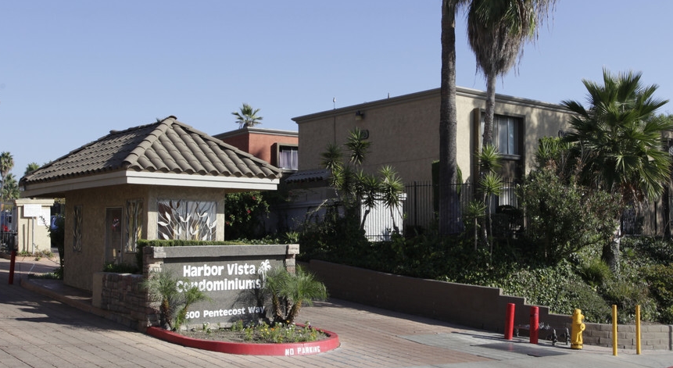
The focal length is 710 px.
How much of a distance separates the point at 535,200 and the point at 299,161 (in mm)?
13740

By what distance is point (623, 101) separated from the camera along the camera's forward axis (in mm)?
18735

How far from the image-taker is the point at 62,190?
1592cm

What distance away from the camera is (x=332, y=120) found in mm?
27743

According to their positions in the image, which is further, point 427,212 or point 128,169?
point 427,212

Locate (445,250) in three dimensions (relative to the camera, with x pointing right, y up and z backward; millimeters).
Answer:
(2837, -1720, -18308)

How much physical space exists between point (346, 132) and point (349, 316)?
11349mm

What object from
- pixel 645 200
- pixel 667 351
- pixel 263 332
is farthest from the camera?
pixel 645 200

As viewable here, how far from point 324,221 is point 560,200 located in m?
7.26

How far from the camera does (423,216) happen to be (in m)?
22.2

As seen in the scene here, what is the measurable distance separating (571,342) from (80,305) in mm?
10145

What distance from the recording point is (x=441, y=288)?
17.3 m

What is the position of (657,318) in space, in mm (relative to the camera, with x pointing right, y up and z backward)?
(7665, -3207, -16757)

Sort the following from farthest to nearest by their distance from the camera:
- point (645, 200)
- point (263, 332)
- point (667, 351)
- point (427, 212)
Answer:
point (427, 212) → point (645, 200) → point (667, 351) → point (263, 332)

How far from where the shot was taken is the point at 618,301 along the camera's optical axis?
55.0 ft

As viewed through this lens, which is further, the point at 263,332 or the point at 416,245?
the point at 416,245

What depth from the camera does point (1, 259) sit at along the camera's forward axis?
82.4ft

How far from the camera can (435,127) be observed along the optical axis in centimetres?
2374

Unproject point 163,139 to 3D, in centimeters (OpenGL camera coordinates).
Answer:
(-358, 92, -1475)

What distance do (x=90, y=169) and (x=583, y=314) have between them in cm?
1120

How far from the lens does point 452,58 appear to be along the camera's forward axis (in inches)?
758

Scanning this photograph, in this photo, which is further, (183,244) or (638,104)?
(638,104)

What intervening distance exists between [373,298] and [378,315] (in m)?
1.46
